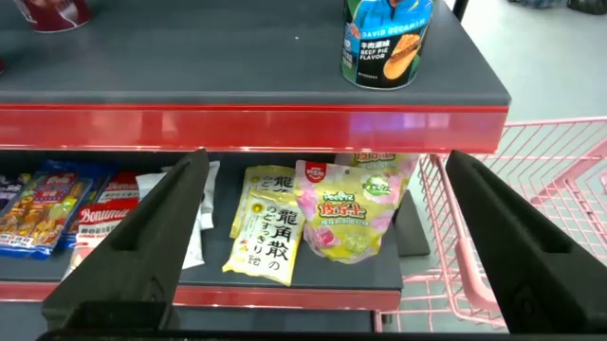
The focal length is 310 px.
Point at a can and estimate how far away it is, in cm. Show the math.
Pixel: (386, 23)
Opposite edges: (344, 41), (421, 45)
Size in the image = √((421 − 344)² + (45 − 41)²) = 77 px
True size ≈ 5.8 cm
Depth = focal length × true size ÷ size in the image = 310 × 5.8 ÷ 77 = 23.4 cm
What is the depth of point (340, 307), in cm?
59.1
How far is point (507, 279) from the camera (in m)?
0.09
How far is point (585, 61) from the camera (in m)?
2.08
